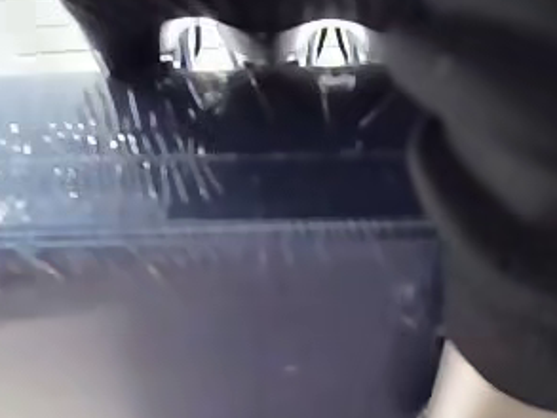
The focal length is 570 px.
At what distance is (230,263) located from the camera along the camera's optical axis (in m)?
0.075

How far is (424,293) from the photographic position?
73 mm

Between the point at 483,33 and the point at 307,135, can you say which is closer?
the point at 483,33

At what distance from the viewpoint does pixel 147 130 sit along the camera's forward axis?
0.289 ft

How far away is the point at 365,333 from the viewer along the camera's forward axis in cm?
7.8

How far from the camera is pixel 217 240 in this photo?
2.92 inches

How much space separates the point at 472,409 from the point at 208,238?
0.042m

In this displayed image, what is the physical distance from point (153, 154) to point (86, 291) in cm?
2.1

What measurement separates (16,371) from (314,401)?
45mm

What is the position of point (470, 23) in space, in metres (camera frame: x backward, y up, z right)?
(-0.050, 0.015, 0.016)

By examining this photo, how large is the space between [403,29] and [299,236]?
2.6 cm

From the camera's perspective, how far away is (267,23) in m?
0.077

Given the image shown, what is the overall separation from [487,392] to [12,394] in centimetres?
7.3

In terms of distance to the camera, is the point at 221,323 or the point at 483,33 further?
the point at 221,323

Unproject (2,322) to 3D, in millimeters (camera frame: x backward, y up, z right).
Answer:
(-85, -16, -38)

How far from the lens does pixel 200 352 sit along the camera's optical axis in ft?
0.279

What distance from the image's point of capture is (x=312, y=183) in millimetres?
76

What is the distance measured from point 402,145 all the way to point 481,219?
0.071 feet

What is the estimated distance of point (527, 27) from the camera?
4.6cm

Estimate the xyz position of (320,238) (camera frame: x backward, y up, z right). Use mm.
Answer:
(-71, -4, 5)
